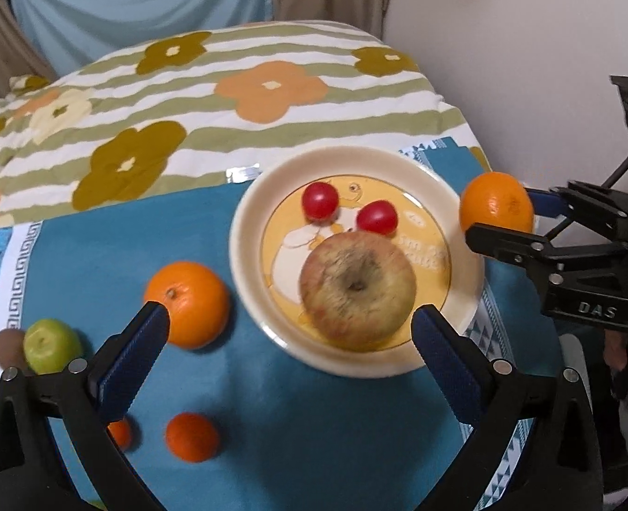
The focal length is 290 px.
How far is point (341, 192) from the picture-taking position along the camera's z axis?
25.8 cm

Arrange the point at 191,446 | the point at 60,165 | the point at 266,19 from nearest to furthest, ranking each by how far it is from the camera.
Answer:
1. the point at 191,446
2. the point at 60,165
3. the point at 266,19

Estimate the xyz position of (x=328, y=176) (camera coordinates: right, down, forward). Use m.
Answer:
(0.014, -0.073, 0.260)

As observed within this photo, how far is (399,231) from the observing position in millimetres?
244

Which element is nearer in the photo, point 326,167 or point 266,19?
point 326,167

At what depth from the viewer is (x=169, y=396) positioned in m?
0.17

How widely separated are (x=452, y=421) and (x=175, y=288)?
0.22m

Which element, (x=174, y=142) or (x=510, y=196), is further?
(x=174, y=142)

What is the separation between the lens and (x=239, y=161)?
0.53 meters

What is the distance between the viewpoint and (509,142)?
64.7 cm

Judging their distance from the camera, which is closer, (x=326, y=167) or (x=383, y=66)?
(x=326, y=167)

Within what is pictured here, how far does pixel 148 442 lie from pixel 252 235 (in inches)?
7.30

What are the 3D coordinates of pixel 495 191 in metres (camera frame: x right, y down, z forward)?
(0.111, -0.035, 0.146)

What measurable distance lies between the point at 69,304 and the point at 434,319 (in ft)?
0.93

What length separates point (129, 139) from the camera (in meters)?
0.53

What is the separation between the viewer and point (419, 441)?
17.1 centimetres

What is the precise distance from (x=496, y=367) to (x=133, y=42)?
1590 mm

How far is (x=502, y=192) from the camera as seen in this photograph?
5.70 inches

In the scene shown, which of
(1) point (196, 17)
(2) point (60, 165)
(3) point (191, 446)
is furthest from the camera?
(1) point (196, 17)

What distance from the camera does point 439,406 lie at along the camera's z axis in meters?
0.18

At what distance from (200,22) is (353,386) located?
1.50 meters

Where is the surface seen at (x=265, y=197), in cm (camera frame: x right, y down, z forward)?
(-3.9, -4.7, 22.9)

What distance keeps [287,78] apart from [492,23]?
25.49 inches
